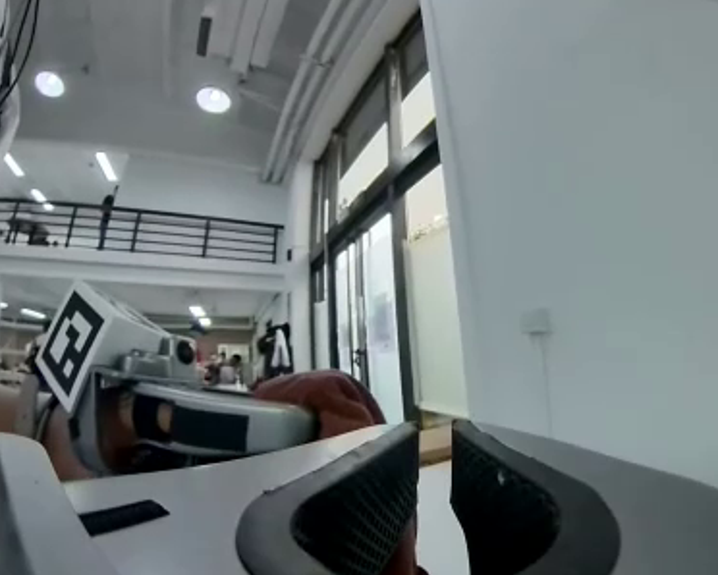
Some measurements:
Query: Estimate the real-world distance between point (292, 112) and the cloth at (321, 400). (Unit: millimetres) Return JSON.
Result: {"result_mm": 5240}
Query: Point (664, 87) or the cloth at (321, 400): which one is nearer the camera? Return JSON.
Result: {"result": "cloth at (321, 400)"}
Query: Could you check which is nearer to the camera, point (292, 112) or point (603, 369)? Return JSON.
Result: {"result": "point (603, 369)"}
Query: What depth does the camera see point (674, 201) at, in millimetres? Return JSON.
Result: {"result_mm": 453}
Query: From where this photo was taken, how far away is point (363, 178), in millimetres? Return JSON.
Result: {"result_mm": 3268}
